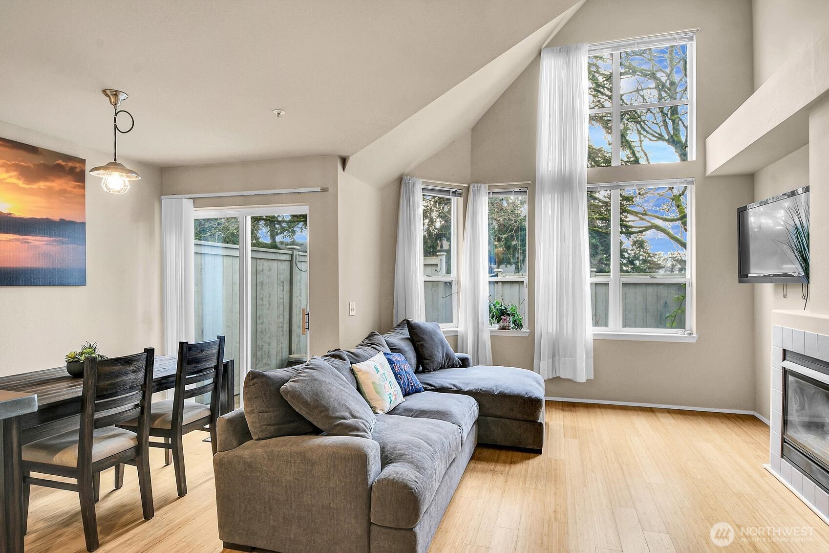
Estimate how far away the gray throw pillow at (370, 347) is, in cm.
358.6
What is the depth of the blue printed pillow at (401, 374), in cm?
366.6
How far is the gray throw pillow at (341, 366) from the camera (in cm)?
304.7
